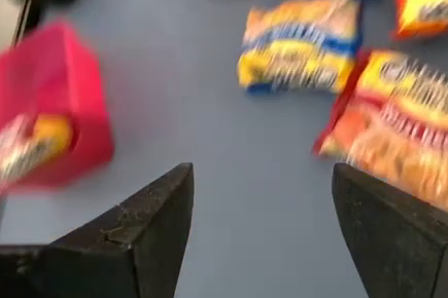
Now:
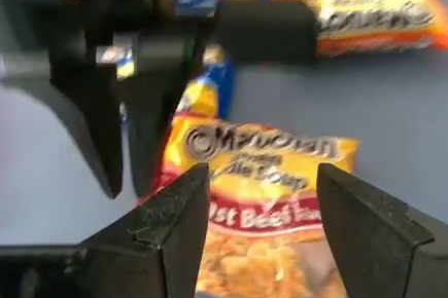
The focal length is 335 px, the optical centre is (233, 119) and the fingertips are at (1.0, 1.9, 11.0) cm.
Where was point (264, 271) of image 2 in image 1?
[430, 171]
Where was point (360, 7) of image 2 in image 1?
out of view
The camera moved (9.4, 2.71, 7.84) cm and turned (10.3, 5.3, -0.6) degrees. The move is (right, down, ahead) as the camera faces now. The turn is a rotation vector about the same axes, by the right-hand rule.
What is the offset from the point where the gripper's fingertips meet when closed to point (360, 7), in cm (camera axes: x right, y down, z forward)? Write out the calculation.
Same point in image 1: out of view, so can't triangulate
Depth by eye ≈ 22.3 cm
Right of the camera ≈ 8.6 cm
Down from the camera ≈ -7.5 cm
Offset = (right, down, depth) - fingertips = (8.6, -7.5, 22.3) - (1.0, 1.9, 11.0) = (7.6, -9.4, 11.3) cm
Between the fingers? no
